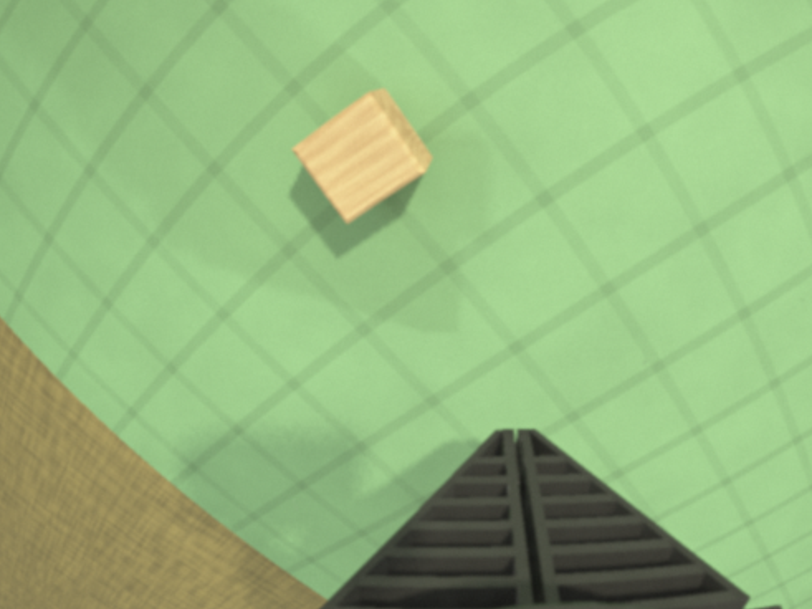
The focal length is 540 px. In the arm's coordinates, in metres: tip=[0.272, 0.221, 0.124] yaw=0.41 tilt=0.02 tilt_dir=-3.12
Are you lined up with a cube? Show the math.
Cube: at (364, 154)
Where the gripper would land: (508, 371)
Offset right in the image ~ -0.033 m
Offset up in the image ~ 0.069 m
Image right, in the arm's axes = (cos(yaw), sin(yaw)) = (cos(0.41), sin(0.41)) = (0.917, 0.399)
Image up, in the arm's axes = (-sin(yaw), cos(yaw)) = (-0.399, 0.917)
Move = offset right * image right + offset up * image up = -0.033 * (0.917, 0.399) + 0.069 * (-0.399, 0.917) = (-0.058, 0.050) m
Target = tip + move = (0.272, 0.221) + (-0.058, 0.050) = (0.214, 0.271) m
Distance to move = sqrt((-0.058)**2 + 0.050**2) = 0.077 m
Lined up (within 0.02 m)? 0.077 >= 0.02, so no
